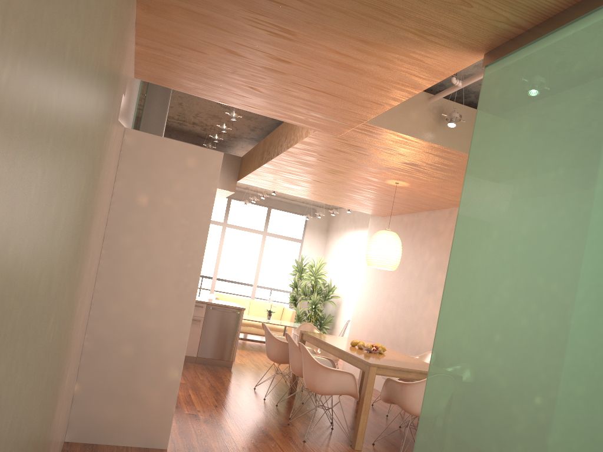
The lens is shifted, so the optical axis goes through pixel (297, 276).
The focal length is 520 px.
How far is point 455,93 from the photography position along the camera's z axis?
15.7 feet

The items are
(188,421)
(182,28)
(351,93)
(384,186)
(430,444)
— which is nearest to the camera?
(430,444)

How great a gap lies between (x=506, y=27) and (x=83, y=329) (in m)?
2.96

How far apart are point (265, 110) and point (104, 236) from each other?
1479 mm

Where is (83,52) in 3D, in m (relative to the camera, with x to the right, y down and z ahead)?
(-0.51, -0.54, 1.24)

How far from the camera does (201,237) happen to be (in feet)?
12.8

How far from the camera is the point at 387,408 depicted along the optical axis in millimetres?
6830

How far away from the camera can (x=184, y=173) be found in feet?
12.6

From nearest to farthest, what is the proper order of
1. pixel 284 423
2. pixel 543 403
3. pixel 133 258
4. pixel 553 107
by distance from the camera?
pixel 543 403
pixel 553 107
pixel 133 258
pixel 284 423

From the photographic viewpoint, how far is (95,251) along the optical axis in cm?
309

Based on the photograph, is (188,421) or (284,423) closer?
(188,421)

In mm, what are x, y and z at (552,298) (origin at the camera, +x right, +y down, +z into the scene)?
(868, 74, 1775)

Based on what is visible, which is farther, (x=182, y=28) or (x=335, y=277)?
(x=335, y=277)

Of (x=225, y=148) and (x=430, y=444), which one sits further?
(x=225, y=148)

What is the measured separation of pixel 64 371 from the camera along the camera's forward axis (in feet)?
8.16

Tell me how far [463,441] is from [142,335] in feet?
8.24

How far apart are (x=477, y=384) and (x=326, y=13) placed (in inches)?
67.6

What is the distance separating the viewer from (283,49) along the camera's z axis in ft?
9.01

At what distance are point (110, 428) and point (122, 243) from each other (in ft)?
4.41

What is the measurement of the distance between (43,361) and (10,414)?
44 centimetres

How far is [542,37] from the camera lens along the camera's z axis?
6.74 feet

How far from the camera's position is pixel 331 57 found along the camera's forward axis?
2738 millimetres

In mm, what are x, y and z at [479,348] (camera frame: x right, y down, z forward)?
(725, 289, 2079)
